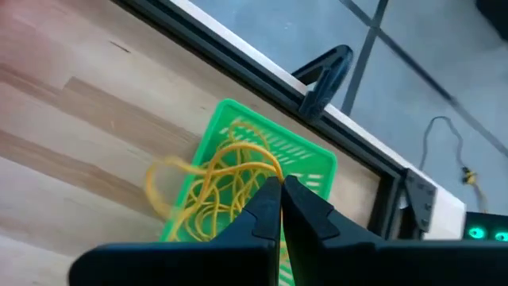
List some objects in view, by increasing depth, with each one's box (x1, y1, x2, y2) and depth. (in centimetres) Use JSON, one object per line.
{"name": "black metal frame", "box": [114, 0, 408, 239], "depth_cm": 21.2}
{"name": "green plastic basket", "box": [160, 99, 337, 285], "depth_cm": 23.0}
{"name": "black plastic clamp", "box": [292, 45, 353, 121], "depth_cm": 26.8}

